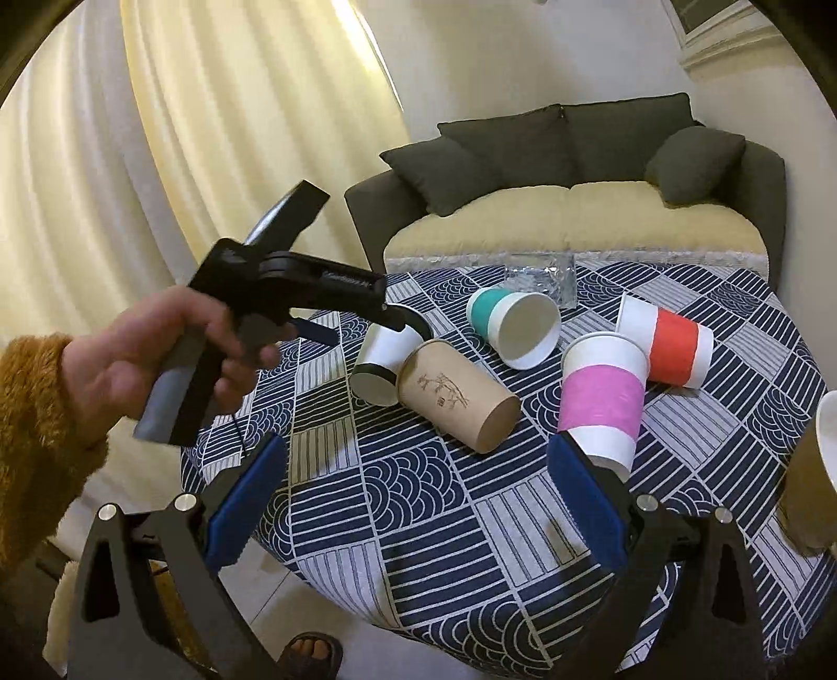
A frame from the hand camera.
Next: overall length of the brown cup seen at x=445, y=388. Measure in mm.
roughly 103 millimeters
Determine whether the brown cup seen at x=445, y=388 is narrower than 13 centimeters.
yes
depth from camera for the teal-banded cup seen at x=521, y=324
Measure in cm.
roughly 28.2 centimeters
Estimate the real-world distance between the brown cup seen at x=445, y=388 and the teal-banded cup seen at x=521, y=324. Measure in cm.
roughly 10.2 centimeters
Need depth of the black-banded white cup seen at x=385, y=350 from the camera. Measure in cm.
roughly 30.7 centimeters
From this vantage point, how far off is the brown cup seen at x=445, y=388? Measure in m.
roughly 0.236 meters
